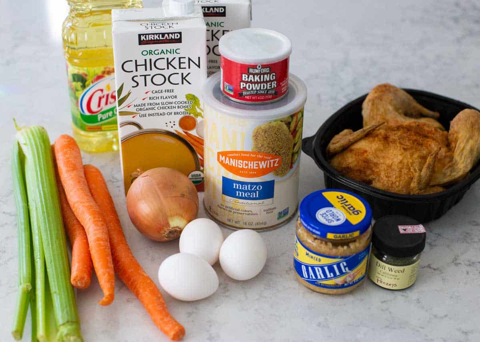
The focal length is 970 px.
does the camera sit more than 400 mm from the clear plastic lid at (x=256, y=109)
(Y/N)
Y

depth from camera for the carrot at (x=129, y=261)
951 mm

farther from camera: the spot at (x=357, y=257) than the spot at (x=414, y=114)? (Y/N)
N

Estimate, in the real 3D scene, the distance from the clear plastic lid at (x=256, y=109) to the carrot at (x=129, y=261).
195 mm

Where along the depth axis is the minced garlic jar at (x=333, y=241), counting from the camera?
900 mm

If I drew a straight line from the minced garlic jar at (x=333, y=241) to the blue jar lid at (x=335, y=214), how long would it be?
26 mm

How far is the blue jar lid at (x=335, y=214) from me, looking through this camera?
908 mm

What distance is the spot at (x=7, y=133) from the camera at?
1179 mm

